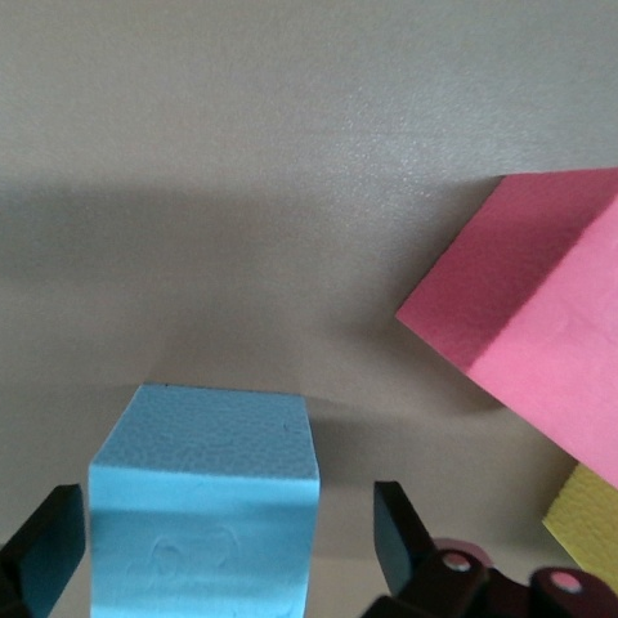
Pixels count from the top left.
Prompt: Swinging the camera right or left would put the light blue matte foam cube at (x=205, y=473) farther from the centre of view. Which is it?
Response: right

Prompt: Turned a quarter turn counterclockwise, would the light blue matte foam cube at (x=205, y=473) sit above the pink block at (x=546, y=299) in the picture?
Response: no

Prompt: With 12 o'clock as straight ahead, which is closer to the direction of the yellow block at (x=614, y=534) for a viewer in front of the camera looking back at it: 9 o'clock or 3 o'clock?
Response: 9 o'clock

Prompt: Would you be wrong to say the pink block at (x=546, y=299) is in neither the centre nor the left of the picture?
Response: no

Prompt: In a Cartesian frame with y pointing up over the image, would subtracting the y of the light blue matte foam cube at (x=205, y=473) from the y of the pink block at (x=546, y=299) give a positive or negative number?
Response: positive

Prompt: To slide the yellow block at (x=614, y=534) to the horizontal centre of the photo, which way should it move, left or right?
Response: left

